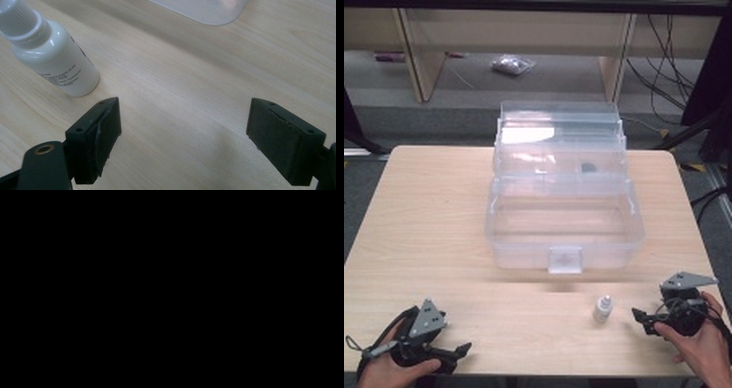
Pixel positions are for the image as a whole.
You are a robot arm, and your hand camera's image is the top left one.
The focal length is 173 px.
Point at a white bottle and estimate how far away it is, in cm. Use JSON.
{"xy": [59, 55], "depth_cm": 9.7}
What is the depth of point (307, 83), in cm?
13.8
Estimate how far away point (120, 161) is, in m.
0.114
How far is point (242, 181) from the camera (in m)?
0.110
